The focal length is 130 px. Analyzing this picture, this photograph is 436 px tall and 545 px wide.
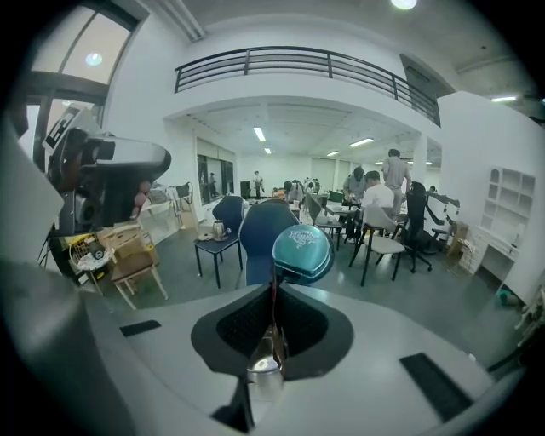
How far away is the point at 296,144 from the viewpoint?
5.126 m

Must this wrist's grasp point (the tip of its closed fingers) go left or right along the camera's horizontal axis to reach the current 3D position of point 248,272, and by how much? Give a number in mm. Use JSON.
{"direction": "left", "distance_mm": 186}

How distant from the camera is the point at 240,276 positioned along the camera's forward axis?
1.471 metres

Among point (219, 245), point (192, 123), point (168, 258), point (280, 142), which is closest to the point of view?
point (219, 245)

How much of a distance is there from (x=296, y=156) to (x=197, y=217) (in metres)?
4.884

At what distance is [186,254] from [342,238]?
9.195 ft

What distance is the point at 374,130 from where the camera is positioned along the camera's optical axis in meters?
2.872

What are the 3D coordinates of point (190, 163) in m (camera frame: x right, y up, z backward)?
(-2.431, 1.640, -3.159)

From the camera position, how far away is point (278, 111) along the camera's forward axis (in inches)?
105.79

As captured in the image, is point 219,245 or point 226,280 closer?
point 219,245

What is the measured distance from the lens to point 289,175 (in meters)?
5.883

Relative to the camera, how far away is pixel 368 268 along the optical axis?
59.43 inches

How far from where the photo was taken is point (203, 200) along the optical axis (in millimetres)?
4451

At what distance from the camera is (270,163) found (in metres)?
5.735

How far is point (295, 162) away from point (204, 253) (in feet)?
17.801

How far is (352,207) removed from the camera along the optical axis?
2442 mm

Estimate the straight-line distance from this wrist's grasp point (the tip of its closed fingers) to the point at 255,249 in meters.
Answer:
0.925

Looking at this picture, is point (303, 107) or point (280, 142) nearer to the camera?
point (303, 107)

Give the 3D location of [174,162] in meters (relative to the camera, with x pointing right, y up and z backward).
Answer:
(-2.465, 1.450, -2.566)

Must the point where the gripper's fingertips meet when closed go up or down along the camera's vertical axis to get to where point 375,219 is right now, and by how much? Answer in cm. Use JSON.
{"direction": "up", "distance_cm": 7.3}

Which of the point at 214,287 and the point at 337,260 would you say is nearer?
the point at 214,287

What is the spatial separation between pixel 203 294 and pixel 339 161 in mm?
7157

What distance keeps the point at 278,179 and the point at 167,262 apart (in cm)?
535.0

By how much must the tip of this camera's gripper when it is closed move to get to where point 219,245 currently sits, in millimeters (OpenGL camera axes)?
(-532, -188, -1079)

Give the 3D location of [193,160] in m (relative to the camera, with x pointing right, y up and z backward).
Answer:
(-2.409, 1.794, -3.270)

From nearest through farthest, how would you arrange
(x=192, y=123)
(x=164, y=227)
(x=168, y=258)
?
(x=168, y=258) → (x=164, y=227) → (x=192, y=123)

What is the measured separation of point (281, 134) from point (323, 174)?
277.3cm
